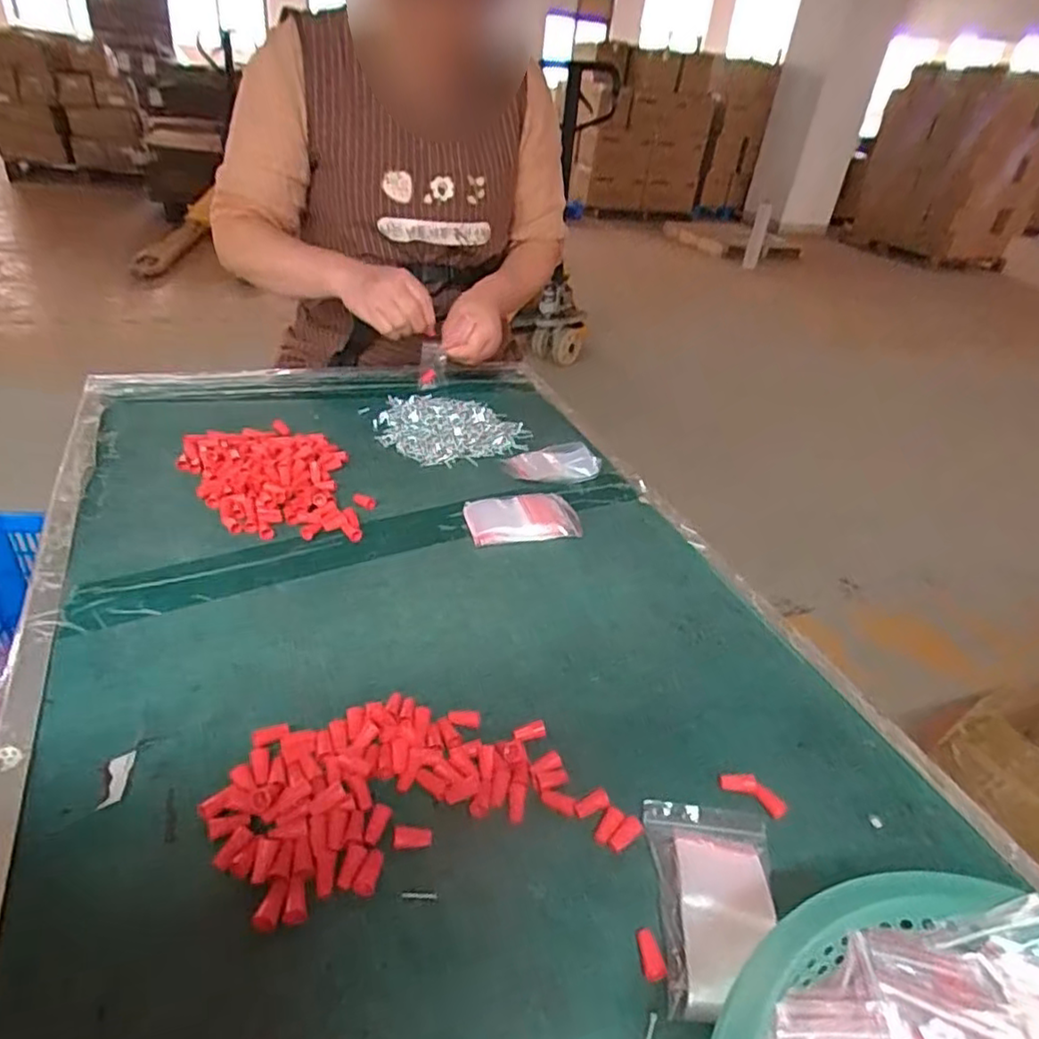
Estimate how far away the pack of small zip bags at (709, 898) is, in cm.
37.0
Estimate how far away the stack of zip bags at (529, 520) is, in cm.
67.2
